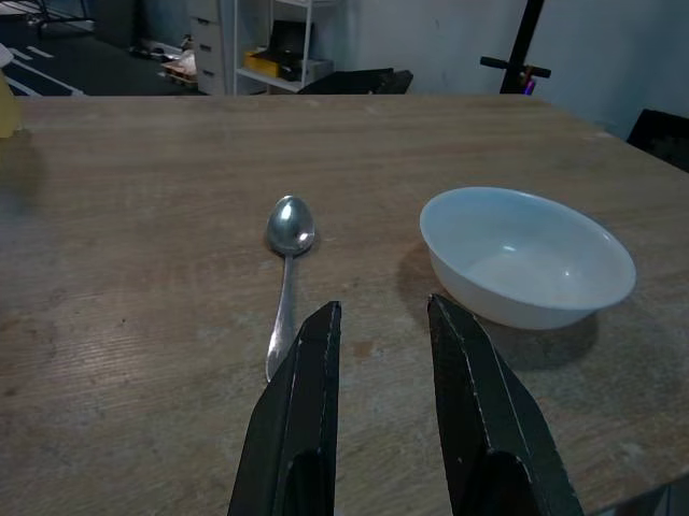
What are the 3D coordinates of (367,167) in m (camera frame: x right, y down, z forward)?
(0.015, -0.102, 0.476)

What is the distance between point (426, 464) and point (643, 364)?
162mm

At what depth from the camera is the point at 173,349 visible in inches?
9.61

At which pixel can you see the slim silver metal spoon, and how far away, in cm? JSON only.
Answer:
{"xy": [286, 268], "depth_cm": 31.0}

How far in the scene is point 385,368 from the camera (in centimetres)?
25.0

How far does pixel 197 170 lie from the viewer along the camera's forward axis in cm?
42.7

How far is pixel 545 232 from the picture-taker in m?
0.348

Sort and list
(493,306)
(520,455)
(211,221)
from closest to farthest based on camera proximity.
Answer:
(520,455) → (493,306) → (211,221)

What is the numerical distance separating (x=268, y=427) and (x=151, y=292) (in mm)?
237

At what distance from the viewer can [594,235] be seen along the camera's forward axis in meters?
0.333

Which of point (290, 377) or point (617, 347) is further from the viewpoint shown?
point (617, 347)

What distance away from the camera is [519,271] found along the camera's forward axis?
1.103 ft

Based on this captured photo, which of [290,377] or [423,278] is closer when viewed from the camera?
[290,377]

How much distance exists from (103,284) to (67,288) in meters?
0.020

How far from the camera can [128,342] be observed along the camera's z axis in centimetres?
24.5

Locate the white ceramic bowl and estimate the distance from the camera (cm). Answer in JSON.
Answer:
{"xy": [526, 254], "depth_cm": 34.7}

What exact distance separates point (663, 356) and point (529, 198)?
14.0cm

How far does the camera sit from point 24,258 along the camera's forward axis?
0.294 metres

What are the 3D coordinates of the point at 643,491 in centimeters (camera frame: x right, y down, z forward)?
(13.2, 10.5, 20.8)
